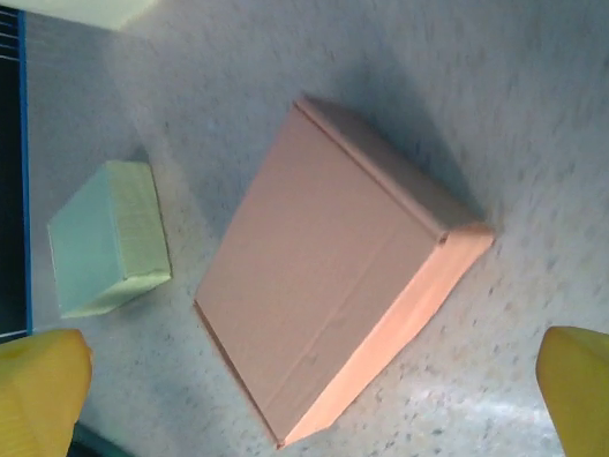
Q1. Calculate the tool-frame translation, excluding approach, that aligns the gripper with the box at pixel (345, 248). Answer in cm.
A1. 1.6 centimetres right, then 4.1 centimetres down

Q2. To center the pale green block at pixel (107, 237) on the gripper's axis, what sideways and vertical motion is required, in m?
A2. 0.164 metres left, then 0.129 metres down

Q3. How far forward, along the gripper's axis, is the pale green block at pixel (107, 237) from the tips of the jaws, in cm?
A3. around 24.2 centimetres

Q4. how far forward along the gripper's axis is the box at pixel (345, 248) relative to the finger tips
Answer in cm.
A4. around 9.8 centimetres

